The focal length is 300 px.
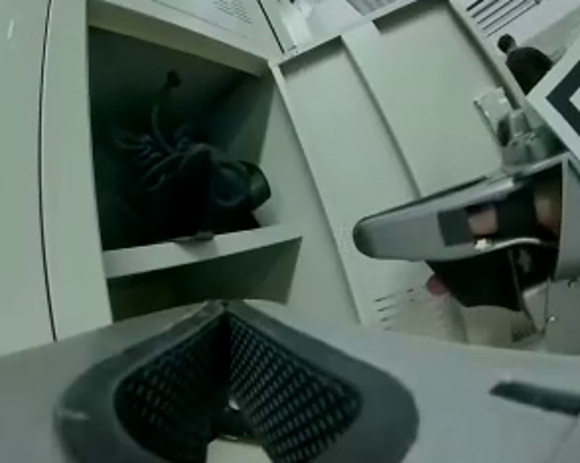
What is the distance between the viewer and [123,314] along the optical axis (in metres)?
0.50

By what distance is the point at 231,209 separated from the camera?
0.29m

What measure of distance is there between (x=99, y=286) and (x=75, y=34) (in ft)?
0.60

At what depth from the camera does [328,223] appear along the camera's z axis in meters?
0.36

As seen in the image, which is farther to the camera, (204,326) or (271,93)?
(271,93)

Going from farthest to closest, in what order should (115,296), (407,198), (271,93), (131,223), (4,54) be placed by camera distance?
(115,296) > (271,93) > (407,198) > (131,223) > (4,54)

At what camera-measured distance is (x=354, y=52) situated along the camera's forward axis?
324 millimetres

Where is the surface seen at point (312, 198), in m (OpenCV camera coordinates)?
(0.028, -0.040, 0.365)

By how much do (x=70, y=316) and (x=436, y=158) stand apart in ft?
1.13

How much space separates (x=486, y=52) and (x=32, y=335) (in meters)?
0.47

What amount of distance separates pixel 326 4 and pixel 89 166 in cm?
81.8

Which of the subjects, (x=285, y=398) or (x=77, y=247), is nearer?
(x=285, y=398)

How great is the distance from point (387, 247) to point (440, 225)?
3.7 cm

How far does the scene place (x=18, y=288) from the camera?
0.352 ft

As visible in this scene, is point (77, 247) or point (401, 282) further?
point (401, 282)

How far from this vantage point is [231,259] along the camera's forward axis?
0.46 meters

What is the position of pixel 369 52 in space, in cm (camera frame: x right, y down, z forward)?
(10.6, -20.9, 32.1)

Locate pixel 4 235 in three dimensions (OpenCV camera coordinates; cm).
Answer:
(-13.4, 1.0, 10.5)

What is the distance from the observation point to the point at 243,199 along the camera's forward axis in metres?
0.30

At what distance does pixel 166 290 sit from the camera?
58.1cm

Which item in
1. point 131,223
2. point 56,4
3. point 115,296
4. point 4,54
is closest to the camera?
point 4,54

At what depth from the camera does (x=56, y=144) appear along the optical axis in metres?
0.13

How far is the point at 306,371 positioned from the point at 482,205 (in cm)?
13.2
